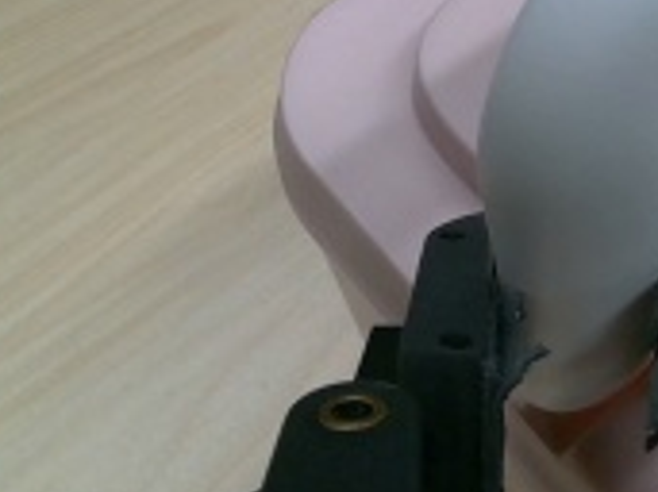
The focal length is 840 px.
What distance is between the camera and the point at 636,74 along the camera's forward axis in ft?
0.228

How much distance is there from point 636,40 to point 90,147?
10.69 inches

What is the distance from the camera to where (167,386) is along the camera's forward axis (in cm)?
27.8

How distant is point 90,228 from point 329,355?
0.308ft

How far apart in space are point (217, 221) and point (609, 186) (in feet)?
0.757

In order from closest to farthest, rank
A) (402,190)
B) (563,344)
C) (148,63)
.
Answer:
1. (563,344)
2. (402,190)
3. (148,63)

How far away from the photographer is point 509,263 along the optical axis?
8.9 centimetres

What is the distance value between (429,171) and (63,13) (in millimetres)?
232

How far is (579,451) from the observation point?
0.308ft

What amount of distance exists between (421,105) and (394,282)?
0.036m

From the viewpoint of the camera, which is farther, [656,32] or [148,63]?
[148,63]

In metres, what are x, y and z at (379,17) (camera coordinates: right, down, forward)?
(0.011, -0.047, 0.174)

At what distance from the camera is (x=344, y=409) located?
0.073 m

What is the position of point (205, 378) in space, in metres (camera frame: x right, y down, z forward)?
(-0.037, 0.042, 0.277)

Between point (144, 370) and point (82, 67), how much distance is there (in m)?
0.121

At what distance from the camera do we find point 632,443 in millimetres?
92

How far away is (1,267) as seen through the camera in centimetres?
30.3

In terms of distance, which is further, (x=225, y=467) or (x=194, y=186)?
(x=194, y=186)

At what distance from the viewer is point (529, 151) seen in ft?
0.254

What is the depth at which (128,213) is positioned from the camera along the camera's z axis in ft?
1.000

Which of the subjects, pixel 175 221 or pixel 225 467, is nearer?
pixel 225 467

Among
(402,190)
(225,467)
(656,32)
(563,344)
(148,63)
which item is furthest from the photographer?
(148,63)

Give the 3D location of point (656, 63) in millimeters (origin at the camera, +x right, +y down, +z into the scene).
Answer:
(28, -16, 69)
